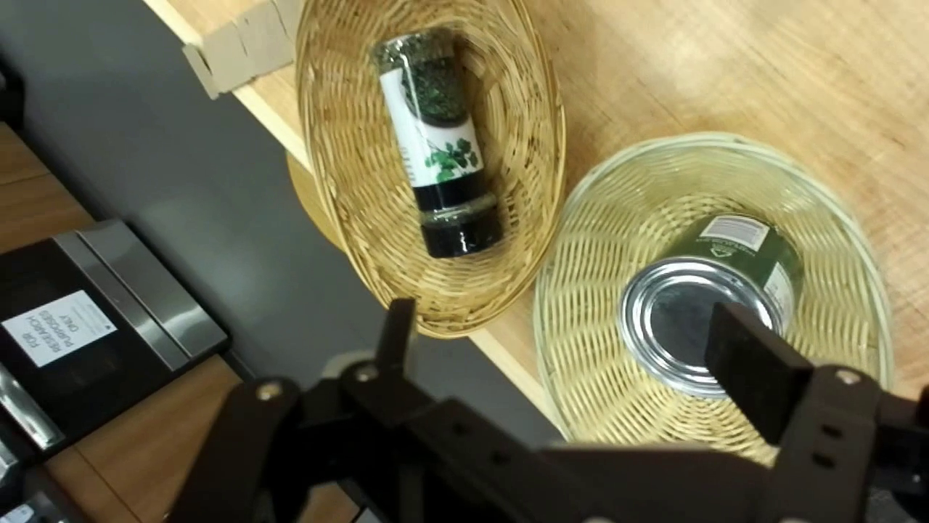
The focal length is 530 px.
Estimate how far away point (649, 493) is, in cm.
8.4
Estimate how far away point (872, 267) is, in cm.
23.3
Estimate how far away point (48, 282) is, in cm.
208.6
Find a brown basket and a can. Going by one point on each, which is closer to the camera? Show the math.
Brown basket: at (466, 288), depth ≈ 35.1 cm
Can: at (730, 262), depth ≈ 22.9 cm
Comparison: 22.9 < 35.1
Answer: can
